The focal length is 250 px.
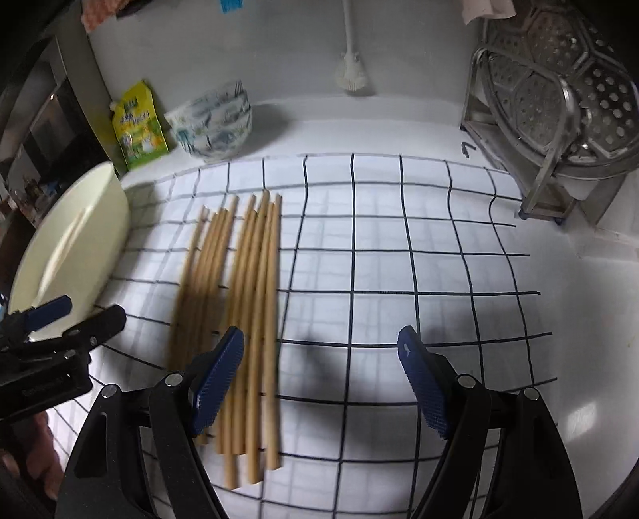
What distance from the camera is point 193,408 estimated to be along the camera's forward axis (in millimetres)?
62

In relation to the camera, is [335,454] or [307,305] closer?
[335,454]

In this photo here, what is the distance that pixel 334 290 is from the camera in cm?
18.0

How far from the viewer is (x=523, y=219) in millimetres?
195

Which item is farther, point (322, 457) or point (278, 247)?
point (278, 247)

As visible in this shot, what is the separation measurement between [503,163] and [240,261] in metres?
0.321

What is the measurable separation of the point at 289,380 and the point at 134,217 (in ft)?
1.010

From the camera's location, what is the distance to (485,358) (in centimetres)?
13.5

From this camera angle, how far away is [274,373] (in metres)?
0.151

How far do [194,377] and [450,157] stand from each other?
0.344 meters

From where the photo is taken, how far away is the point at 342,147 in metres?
0.291

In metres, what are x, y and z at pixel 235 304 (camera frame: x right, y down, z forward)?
(-0.065, 0.024, 0.179)

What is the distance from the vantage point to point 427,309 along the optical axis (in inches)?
6.38

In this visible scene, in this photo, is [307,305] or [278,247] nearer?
[307,305]

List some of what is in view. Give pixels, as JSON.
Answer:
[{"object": "steel rack", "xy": [559, 119]}]

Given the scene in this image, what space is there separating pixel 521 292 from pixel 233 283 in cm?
24.2

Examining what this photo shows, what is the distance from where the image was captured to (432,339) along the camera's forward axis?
15.0 cm

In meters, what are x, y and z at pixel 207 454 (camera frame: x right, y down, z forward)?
(-0.078, 0.125, 0.121)
